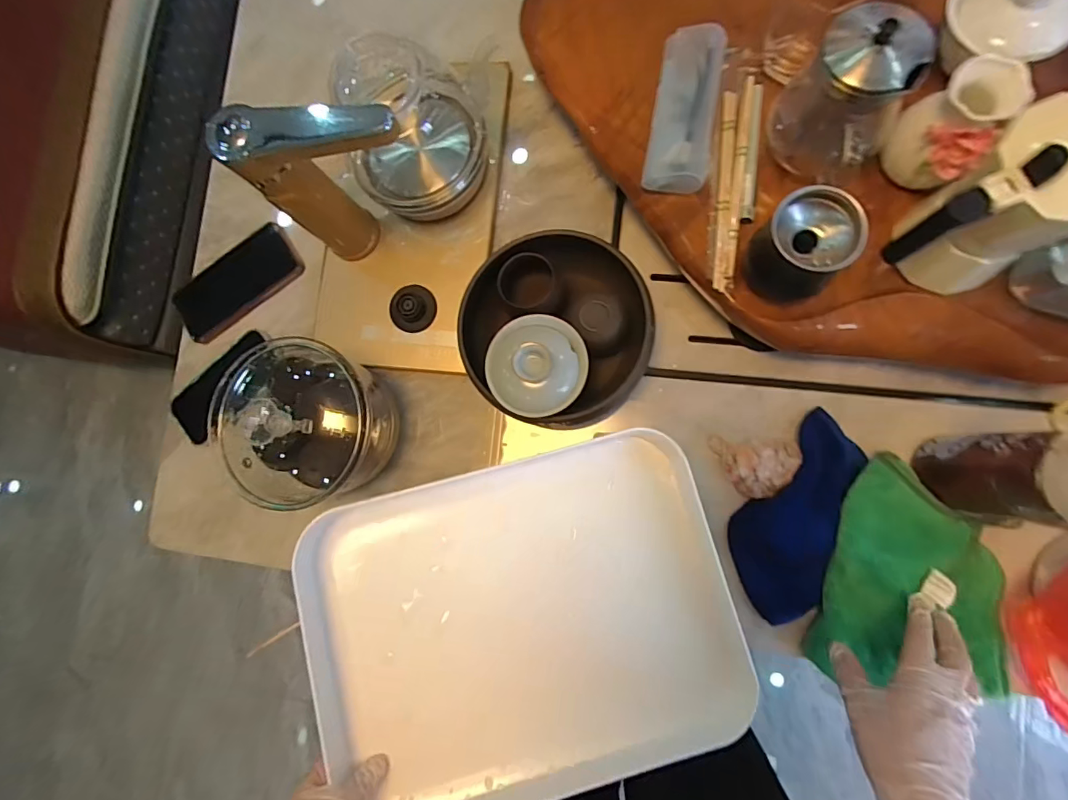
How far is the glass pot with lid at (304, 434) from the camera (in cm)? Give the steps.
Edges: (207, 426), (401, 426)
True size across the line of sight ≈ 19.7 cm
Size in the image = 401 − 207 = 194 px
Focal length ≈ 490 px
Depth = focal length × true size / size in the image = 490 × 19.7 / 194 = 49.8 cm
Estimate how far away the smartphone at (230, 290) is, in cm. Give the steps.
Edges: (182, 323), (292, 243)
True size across the line of sight ≈ 16.3 cm
Size in the image = √((292 − 182)² + (323 − 243)²) = 136 px
Depth = focal length × true size / size in the image = 490 × 16.3 / 136 = 58.7 cm
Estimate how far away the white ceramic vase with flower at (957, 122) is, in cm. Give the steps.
Edges: (889, 180), (1028, 66)
True size across the line of sight ≈ 14.1 cm
Size in the image = √((1028 − 889)² + (180 − 66)²) = 180 px
Depth = focal length × true size / size in the image = 490 × 14.1 / 180 = 38.4 cm
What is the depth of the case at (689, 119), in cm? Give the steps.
Edges: (698, 24), (673, 194)
True size across the line of sight ≈ 15.6 cm
Size in the image = √((698 − 673)² + (194 − 24)²) = 172 px
Depth = focal length × true size / size in the image = 490 × 15.6 / 172 = 44.4 cm
